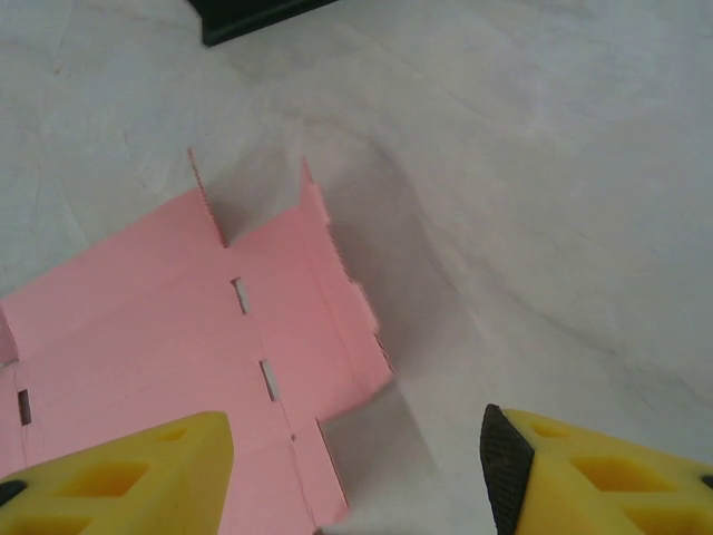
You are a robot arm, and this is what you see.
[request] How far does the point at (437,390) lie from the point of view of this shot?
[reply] 18.5 cm
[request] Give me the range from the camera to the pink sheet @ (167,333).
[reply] 23.0 cm
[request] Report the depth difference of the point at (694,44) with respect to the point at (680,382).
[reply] 2.7 cm
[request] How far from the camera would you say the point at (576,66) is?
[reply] 20.0 cm
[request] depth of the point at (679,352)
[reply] 16.3 cm
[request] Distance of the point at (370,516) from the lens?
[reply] 18.1 cm
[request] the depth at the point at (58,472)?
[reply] 6.5 cm
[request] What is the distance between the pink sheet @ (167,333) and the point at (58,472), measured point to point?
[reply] 17.3 cm
